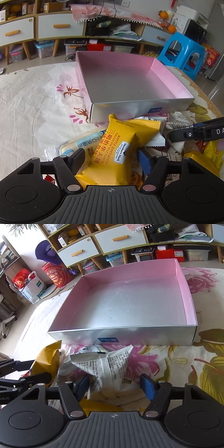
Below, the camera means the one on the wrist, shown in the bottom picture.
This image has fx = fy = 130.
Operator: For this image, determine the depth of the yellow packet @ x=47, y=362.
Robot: 17.2 cm
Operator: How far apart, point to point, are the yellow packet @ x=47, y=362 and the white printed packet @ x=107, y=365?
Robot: 10.5 cm
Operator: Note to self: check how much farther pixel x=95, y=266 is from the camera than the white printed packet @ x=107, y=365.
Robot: 97.5 cm
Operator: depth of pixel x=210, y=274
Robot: 21.7 cm
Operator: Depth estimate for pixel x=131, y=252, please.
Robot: 92.1 cm
